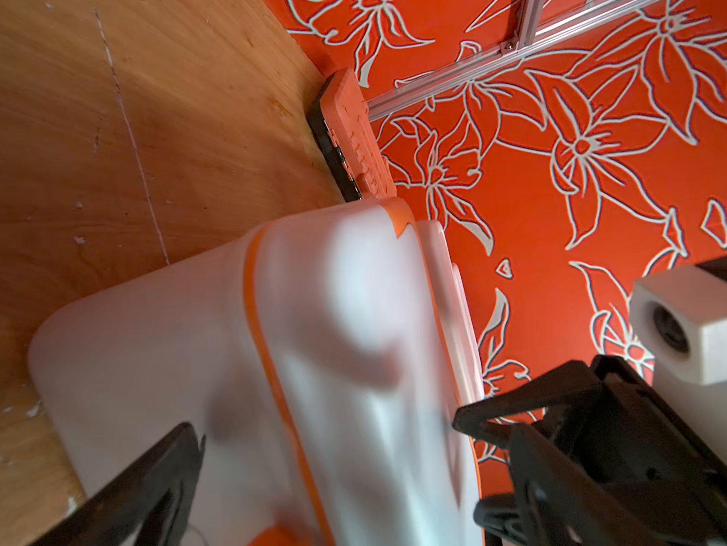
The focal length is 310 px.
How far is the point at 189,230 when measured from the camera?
219 millimetres

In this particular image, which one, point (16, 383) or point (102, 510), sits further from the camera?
point (16, 383)

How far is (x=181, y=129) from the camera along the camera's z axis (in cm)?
23.0

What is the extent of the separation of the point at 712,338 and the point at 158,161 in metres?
0.29

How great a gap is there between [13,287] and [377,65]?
0.68 meters

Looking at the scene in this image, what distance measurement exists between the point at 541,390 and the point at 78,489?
23.7 centimetres

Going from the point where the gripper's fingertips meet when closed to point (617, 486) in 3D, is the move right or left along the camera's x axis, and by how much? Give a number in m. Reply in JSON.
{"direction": "right", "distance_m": 0.115}

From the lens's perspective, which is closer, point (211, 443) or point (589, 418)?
point (211, 443)

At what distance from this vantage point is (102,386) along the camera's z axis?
11.0 centimetres

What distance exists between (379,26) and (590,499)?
65.5cm

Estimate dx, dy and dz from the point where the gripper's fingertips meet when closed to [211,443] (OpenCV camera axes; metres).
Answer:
(-0.047, 0.004, 0.002)

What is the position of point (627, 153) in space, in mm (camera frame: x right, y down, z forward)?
(518, -221, 610)

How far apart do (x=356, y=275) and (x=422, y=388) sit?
0.217ft

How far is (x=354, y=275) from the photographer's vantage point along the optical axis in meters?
0.09

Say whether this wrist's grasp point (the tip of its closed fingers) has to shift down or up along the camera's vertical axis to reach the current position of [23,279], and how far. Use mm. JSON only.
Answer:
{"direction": "up", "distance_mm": 45}

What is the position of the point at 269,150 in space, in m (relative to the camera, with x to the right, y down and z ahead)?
(-0.107, -0.130, 0.340)

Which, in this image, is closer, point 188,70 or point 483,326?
point 188,70

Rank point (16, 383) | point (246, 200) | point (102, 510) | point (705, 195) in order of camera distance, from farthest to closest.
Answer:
point (705, 195) → point (246, 200) → point (16, 383) → point (102, 510)

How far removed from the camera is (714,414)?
0.13 m

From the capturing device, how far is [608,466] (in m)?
0.17

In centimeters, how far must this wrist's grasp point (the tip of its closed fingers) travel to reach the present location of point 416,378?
4.1

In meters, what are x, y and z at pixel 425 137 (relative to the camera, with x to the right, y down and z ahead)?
(0.150, -0.310, 0.741)

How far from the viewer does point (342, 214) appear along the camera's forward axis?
0.331 feet

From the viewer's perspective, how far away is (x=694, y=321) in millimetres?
108

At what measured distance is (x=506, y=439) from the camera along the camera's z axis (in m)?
0.19

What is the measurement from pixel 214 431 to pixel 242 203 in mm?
223

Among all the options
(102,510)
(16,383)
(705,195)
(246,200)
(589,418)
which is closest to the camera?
(102,510)
